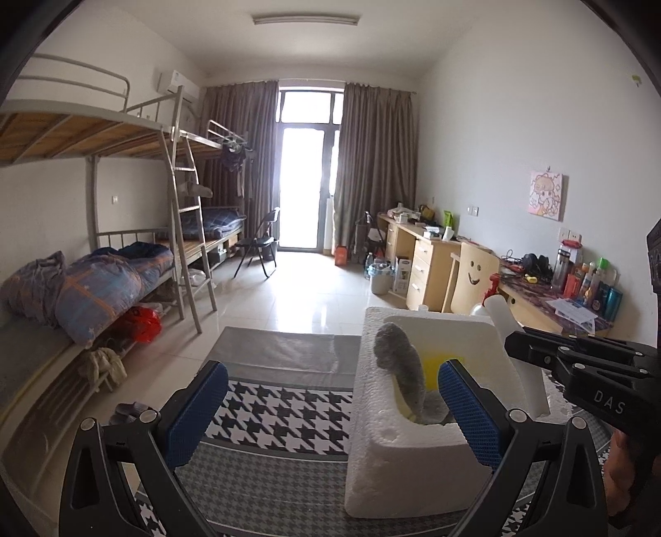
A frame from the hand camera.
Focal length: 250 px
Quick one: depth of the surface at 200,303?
The camera is 2.13m from the surface at 200,303.
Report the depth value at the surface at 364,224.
The camera is 3.25m from the surface at 364,224.
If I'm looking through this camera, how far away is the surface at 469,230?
It's 2.13m away.
